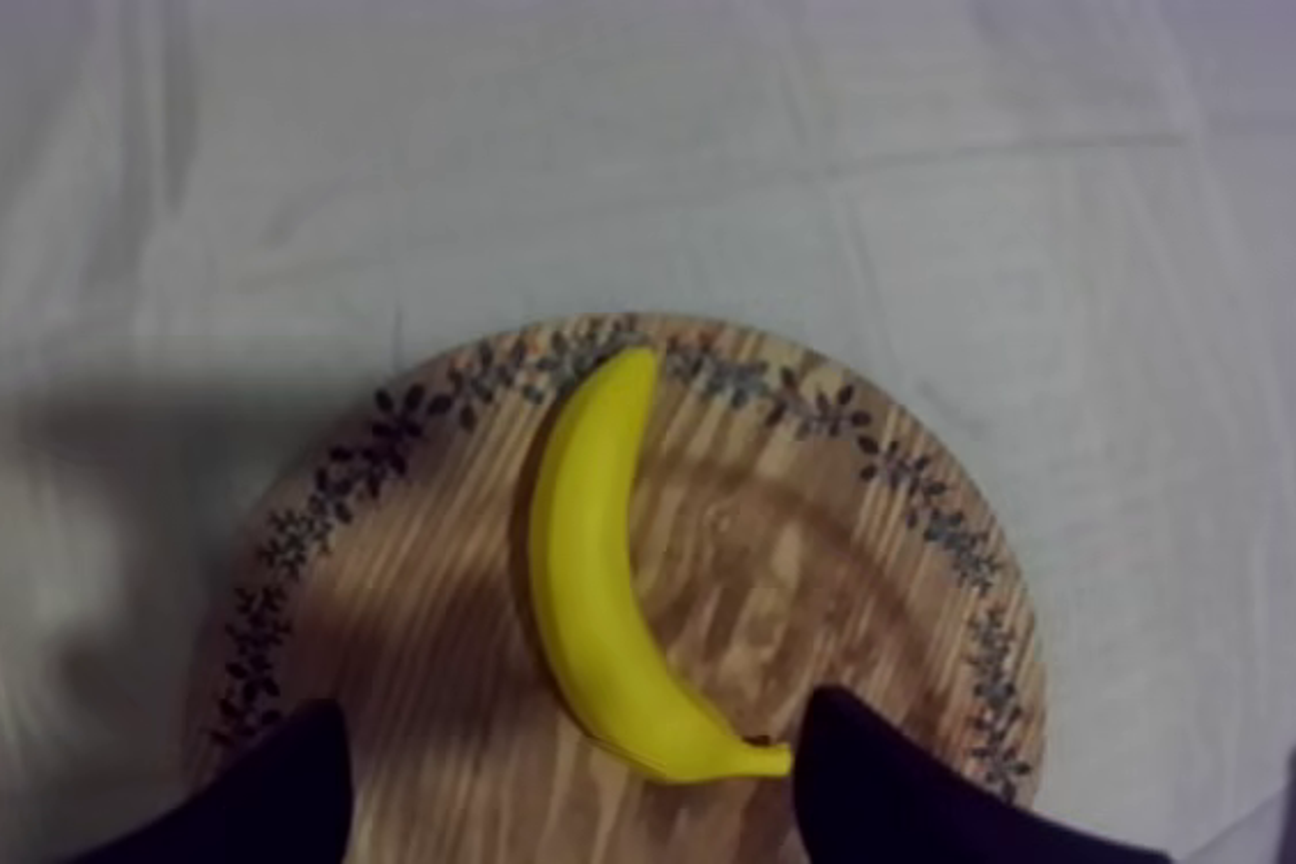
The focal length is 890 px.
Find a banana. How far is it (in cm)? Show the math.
Location: (649, 718)
Edge pixels: (567, 406), (694, 783)
Apparent size = sqrt((694 - 567)^2 + (783 - 406)^2) = 398 px
Real size ≈ 14.6 cm
Depth = focal length * real size / apparent size = 890 * 14.6 / 398 = 32.6 cm
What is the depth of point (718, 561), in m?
0.34
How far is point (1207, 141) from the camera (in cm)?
37.9
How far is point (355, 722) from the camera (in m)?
0.32
